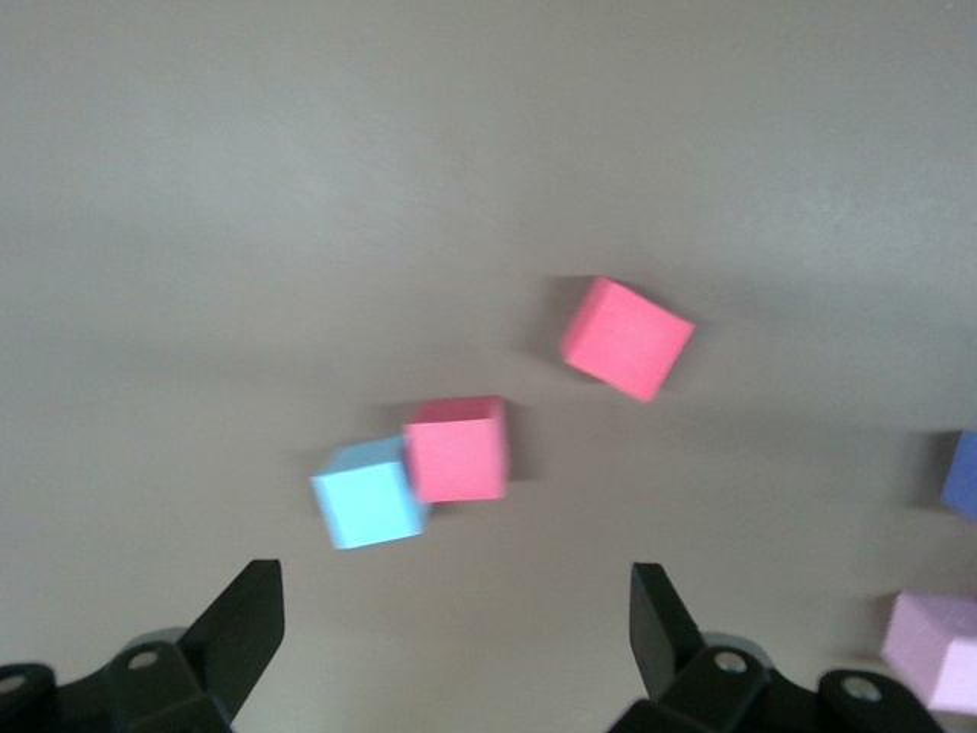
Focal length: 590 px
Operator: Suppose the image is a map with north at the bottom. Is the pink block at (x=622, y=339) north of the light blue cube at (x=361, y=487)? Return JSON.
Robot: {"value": "no"}
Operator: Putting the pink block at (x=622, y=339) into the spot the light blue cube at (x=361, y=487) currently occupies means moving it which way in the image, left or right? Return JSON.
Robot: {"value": "left"}
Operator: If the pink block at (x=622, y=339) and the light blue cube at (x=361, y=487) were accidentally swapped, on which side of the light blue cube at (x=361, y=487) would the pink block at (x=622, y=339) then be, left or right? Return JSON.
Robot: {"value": "left"}
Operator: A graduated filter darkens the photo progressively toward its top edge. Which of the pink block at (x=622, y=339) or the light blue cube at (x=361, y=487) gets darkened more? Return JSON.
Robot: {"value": "the pink block"}
